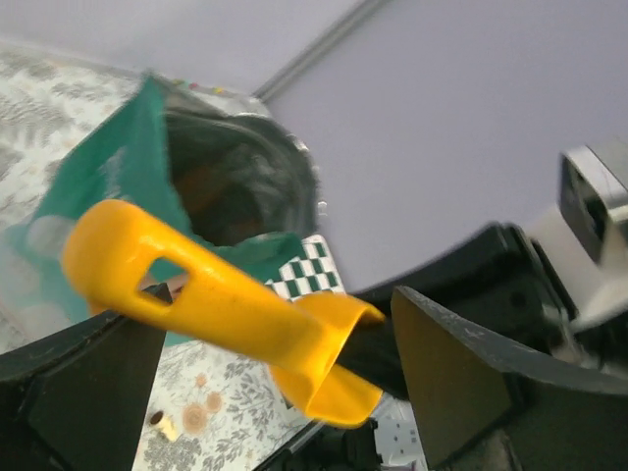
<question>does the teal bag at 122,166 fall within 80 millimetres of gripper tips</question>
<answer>No</answer>
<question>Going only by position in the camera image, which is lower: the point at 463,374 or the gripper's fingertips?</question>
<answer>The point at 463,374</answer>
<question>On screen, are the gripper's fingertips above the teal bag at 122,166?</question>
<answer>No</answer>
